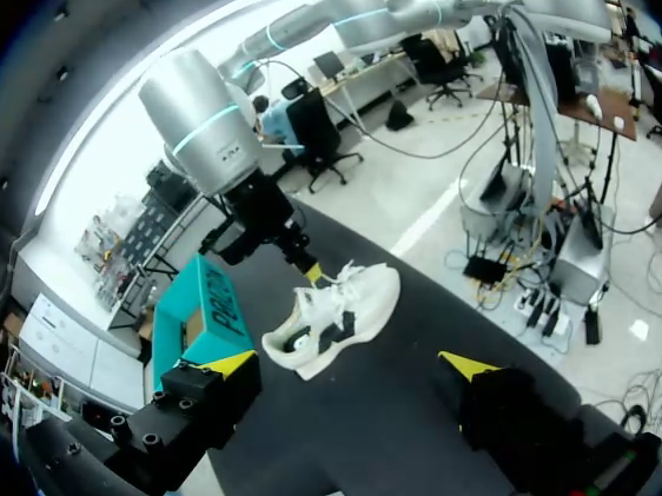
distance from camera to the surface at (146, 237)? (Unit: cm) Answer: 232.8 centimeters
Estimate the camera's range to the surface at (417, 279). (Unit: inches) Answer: 18.5 inches
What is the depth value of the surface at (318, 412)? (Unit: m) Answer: 0.392 meters
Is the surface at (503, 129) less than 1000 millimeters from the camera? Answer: no
